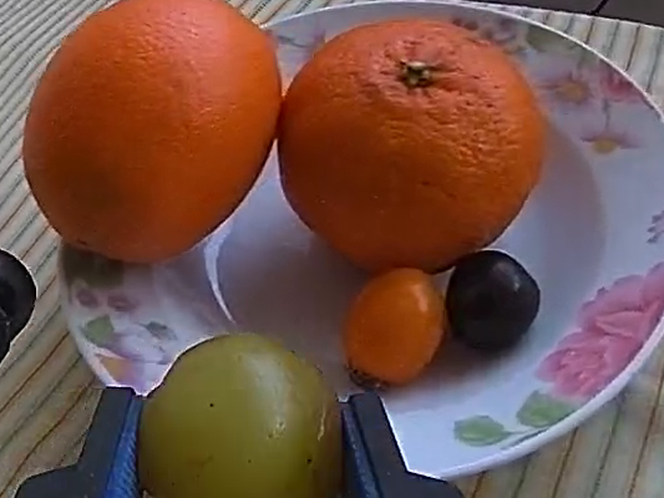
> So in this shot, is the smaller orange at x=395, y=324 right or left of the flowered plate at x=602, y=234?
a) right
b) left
b
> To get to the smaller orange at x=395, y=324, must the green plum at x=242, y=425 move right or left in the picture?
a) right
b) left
a
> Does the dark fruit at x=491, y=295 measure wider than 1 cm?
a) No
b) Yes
b
